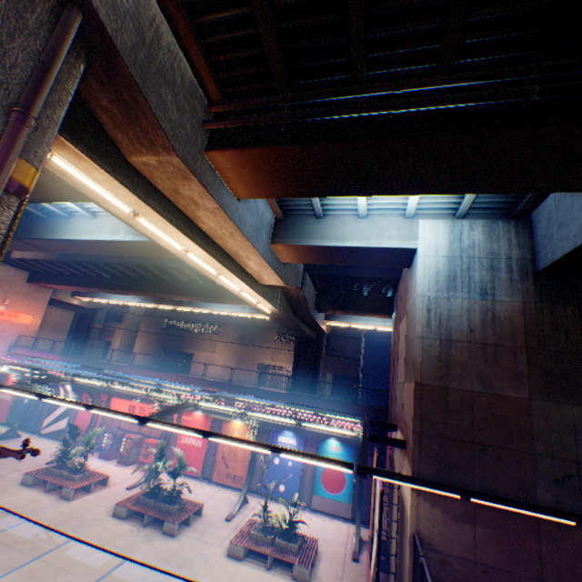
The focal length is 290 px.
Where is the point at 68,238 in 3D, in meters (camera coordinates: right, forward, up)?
(-12.00, 15.70, 2.82)

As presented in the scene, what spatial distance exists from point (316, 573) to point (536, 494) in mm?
10801

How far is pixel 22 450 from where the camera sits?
591 centimetres

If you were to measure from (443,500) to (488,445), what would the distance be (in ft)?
6.93

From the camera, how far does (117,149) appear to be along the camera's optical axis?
21.9 feet

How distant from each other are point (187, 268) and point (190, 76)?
59.6 ft

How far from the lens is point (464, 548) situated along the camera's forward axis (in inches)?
319

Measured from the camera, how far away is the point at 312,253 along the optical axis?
42.0 feet

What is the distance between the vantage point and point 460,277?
33.5 feet

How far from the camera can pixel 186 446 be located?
2273 cm

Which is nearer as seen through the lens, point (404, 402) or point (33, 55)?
point (33, 55)

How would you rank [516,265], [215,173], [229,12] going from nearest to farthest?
[229,12], [215,173], [516,265]

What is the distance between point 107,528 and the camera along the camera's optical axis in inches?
570

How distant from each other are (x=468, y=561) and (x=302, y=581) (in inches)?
331

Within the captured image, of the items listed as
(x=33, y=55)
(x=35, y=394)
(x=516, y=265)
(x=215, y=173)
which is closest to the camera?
(x=33, y=55)

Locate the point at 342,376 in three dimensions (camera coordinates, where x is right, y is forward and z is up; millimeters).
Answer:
(8536, 48344, -14277)

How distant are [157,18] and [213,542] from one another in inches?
792

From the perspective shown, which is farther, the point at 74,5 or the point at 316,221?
the point at 316,221

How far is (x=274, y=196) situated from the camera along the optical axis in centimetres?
902

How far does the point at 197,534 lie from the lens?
15.1 meters

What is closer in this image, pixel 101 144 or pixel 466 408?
pixel 101 144

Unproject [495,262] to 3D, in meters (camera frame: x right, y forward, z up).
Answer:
(7.07, 10.08, 0.99)

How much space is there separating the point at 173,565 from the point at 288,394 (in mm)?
11449
